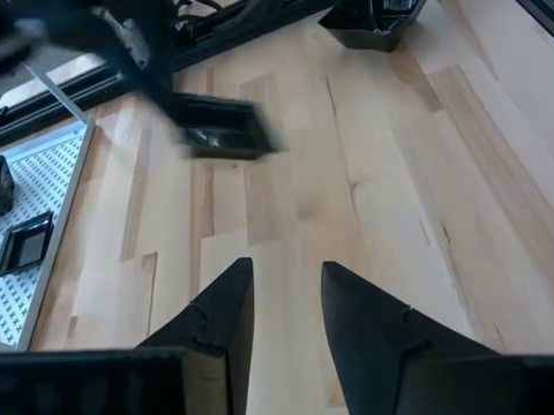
How far from the camera would you say the point at 147,92 is? Tell me briefly.
Answer: Estimated at 20.8 centimetres.
the depth at the point at 525,176? Tell me briefly.
Answer: Close to 25.5 centimetres.
Find the distance between the point at 388,134 and the point at 390,92. Tell me briefly.
Answer: Roughly 5.0 centimetres in a straight line.
What is the depth separation between the point at 335,296 and the point at 388,134, the farther of the two? Answer in a sentence.
Answer: Depth difference is 22.5 centimetres.
Tell me the distance between the point at 525,176 and the point at 335,296. Tell me briefly.
Answer: Best guess: 22.7 centimetres.
how far away is the point at 232,107 from the camera in this shot
Tell me briefly.
Answer: 23.6 centimetres from the camera.
